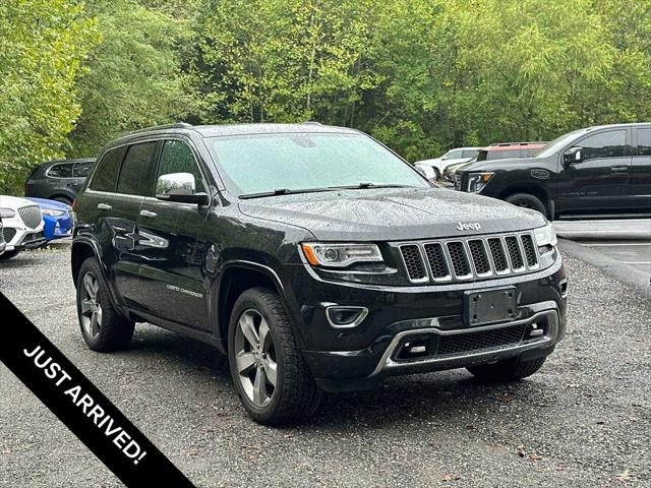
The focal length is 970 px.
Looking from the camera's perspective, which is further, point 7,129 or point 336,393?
point 7,129

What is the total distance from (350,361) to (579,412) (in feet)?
4.93

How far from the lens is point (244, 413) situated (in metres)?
5.79

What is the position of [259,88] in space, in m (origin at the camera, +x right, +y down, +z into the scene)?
(-3.43, -8.10, 50.53)

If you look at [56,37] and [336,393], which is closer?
[336,393]

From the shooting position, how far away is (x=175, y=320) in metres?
6.51

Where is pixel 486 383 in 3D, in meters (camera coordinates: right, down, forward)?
(1.06, 0.92, 6.36)

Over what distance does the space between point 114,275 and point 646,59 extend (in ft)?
133

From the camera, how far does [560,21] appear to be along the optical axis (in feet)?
135

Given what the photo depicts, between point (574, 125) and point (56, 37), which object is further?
point (574, 125)

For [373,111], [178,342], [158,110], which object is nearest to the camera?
[178,342]

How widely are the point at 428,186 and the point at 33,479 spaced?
3342 mm

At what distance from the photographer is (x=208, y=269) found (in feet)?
19.3

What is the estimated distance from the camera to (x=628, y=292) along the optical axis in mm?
10453

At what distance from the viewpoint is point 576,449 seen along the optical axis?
489 cm

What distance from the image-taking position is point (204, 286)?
233 inches

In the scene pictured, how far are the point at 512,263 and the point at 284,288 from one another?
1.29 meters

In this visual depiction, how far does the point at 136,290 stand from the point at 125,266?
0.26 m

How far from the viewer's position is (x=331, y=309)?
501 centimetres

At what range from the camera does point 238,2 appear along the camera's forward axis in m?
50.1

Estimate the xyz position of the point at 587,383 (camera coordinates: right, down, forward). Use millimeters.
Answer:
(1710, 913, 6312)

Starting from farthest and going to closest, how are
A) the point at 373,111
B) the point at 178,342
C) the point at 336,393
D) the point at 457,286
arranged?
the point at 373,111 → the point at 178,342 → the point at 336,393 → the point at 457,286

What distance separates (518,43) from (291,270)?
3717 cm
